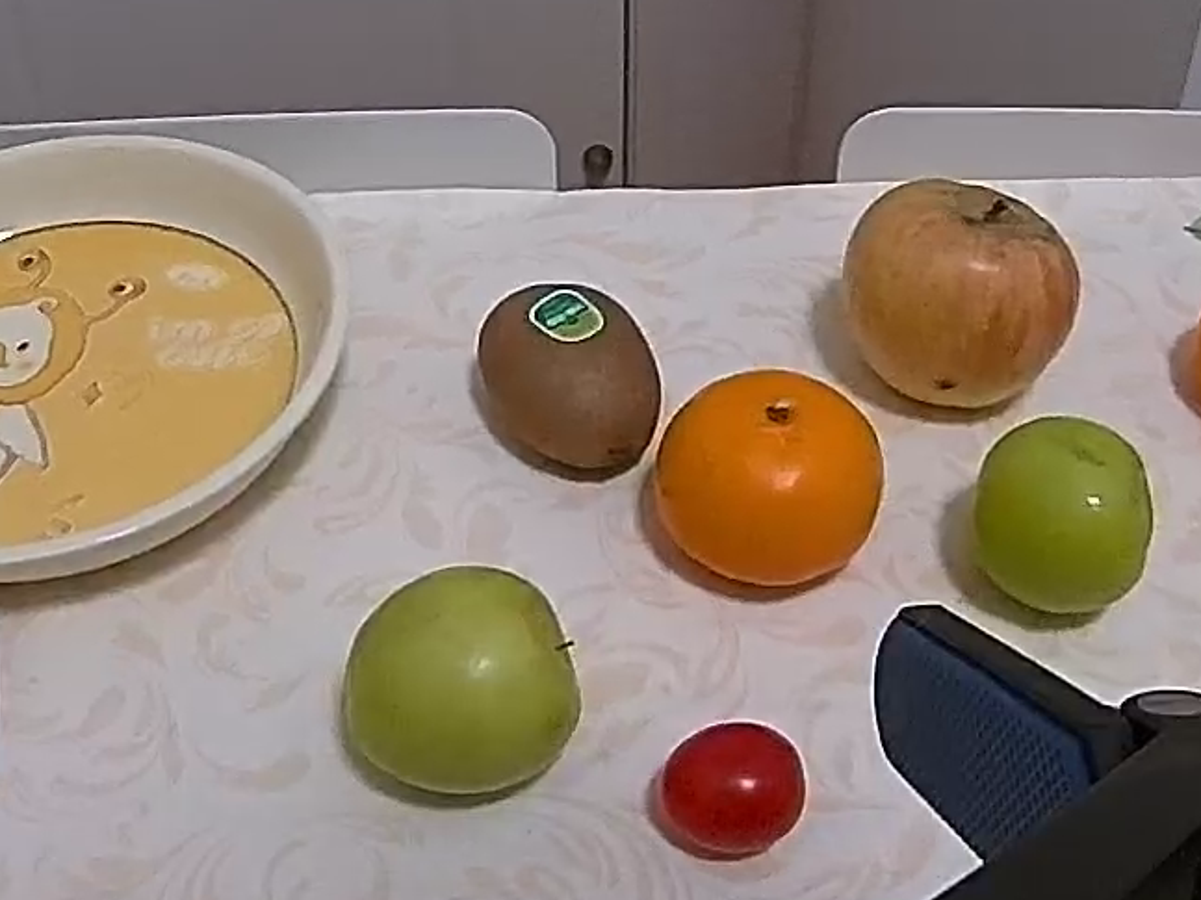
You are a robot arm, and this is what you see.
If a robot asked for the rightmost of the green apple located at column 461, row 694 and the small red tomato located at column 730, row 795 picked the green apple located at column 461, row 694, did it make a mistake?
yes
For a grab at the centre of this view, which way should the robot correct to get the cream plate located at column 49, row 351, right or left?
left
